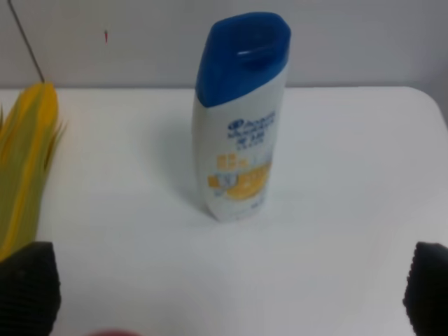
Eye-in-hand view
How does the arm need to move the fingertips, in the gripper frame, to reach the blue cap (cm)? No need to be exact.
right 1, up 5 and forward 12
